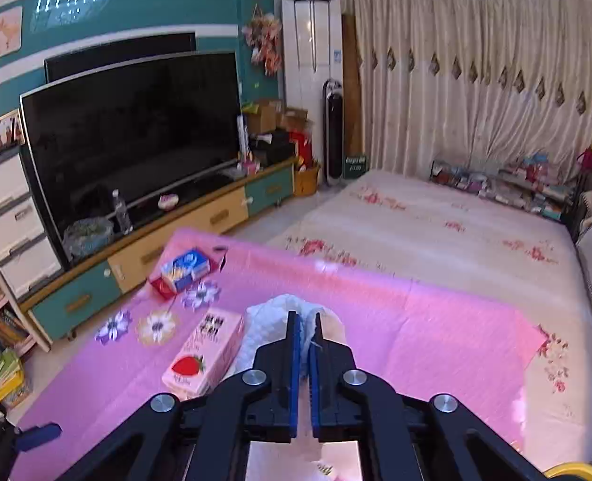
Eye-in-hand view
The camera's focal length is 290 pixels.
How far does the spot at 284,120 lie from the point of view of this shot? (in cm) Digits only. 213
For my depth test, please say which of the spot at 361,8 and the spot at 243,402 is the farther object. spot at 361,8
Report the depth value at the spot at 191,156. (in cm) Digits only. 178
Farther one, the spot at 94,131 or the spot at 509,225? spot at 509,225
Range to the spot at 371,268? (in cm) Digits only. 128
